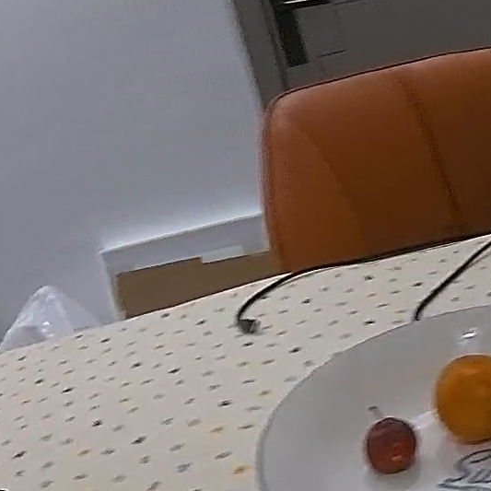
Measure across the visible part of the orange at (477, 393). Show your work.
Physical span ≈ 4.0 cm
Edge pixels: (477, 355), (477, 442)
Span in the image = 442 - 355 = 87 px
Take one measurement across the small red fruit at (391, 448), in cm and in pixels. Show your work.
Physical span ≈ 2.6 cm
Edge pixels: (391, 417), (391, 473)
Span in the image = 473 - 417 = 56 px
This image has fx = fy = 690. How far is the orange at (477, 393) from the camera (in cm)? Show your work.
Distance from the camera = focal length * physical span / span in the image = 690 * 4.0 / 87 = 31.7 cm
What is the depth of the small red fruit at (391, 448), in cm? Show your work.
Distance from the camera = focal length * physical span / span in the image = 690 * 2.6 / 56 = 32.0 cm
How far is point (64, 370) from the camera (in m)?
0.557
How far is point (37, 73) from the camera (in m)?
1.699
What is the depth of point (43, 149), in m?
1.781
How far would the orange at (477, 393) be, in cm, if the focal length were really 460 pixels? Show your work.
Distance from the camera = focal length * physical span / span in the image = 460 * 4.0 / 87 = 21.1 cm
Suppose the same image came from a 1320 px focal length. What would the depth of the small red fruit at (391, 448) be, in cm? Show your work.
Distance from the camera = focal length * physical span / span in the image = 1320 * 2.6 / 56 = 61.3 cm
